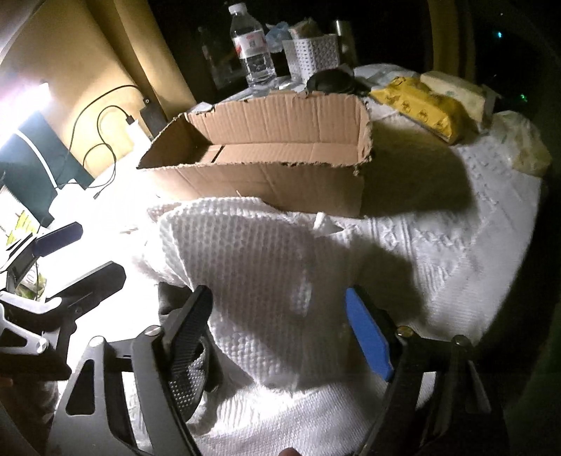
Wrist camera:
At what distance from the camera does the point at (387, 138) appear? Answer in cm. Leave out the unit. 24.8
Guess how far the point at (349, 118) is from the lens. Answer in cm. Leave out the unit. 21.9
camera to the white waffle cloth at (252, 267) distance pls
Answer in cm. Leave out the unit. 11.2
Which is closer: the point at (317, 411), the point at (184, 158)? point at (317, 411)
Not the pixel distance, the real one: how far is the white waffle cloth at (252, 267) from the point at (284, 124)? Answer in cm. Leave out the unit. 21.0
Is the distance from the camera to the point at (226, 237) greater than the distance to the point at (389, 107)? no
